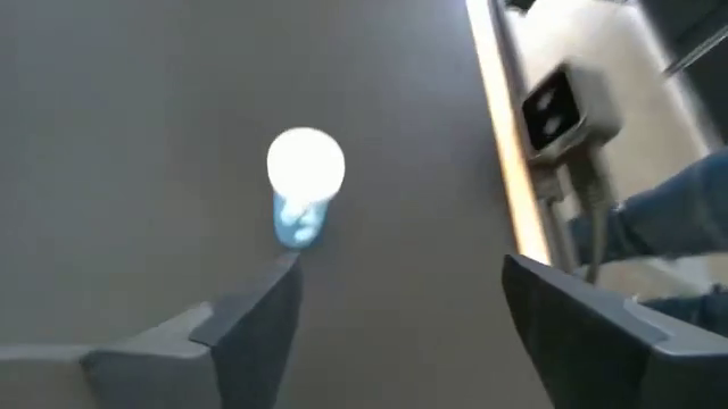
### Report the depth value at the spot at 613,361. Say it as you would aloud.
Sixty-three millimetres

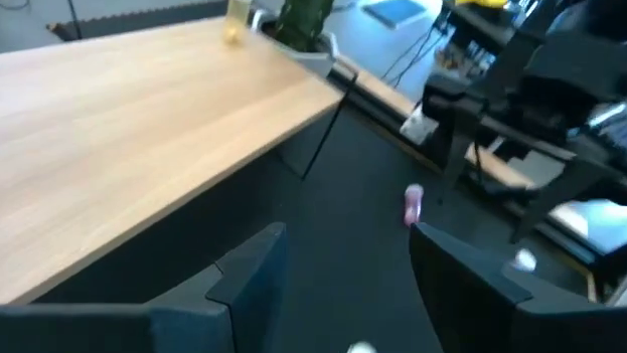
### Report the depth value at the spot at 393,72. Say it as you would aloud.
Two thousand nine hundred five millimetres

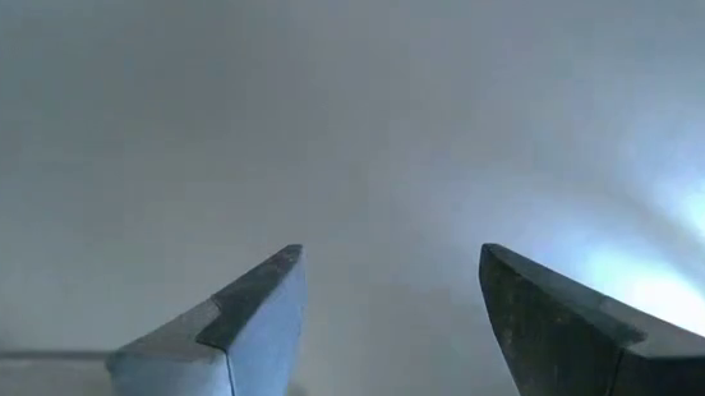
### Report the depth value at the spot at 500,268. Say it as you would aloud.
Ninety-one millimetres

